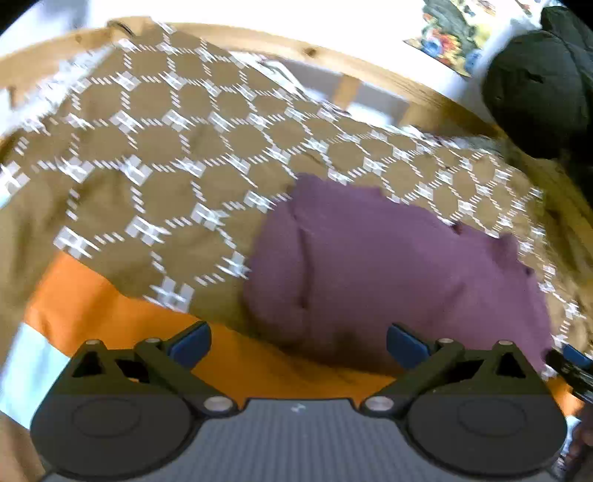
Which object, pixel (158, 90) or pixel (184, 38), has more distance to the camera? The farther one is pixel (184, 38).
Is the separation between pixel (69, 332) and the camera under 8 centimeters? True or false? False
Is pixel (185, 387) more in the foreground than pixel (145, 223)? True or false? True
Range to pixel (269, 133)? 40.5 centimeters or so.
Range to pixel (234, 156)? It's about 35.4 centimeters away.
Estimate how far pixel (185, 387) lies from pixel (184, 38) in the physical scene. ~51.2 centimeters
